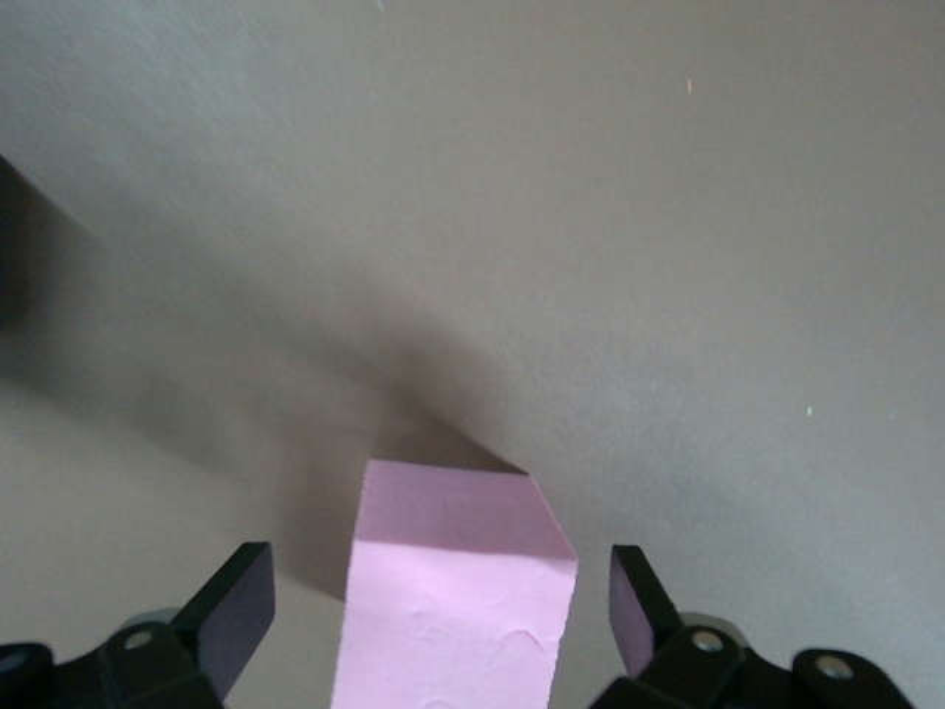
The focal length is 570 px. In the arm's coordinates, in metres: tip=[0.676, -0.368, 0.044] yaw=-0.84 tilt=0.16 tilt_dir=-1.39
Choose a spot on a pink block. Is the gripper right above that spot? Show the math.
Pink block: pixel (464, 569)
Going straight down, the gripper lands at: (441, 577)
Error right in the image ≈ 0.006 m
Error up in the image ≈ 0.008 m
Image right, in the arm's axes = (cos(yaw), sin(yaw)) = (cos(-0.84), sin(-0.84)) = (0.667, -0.745)
Image up, in the arm's axes = (-sin(yaw), cos(yaw)) = (0.745, 0.667)
Move = error right * image right + error up * image up = 0.006 * (0.667, -0.745) + 0.008 * (0.745, 0.667) = (0.010, 0.001) m
New position = tip + move = (0.676, -0.368) + (0.010, 0.001) = (0.686, -0.367) m
Distance to move = sqrt(0.010^2 + 0.001^2) = 0.010 m
Lined up (within 0.02 m)? 0.010 < 0.02, so yes
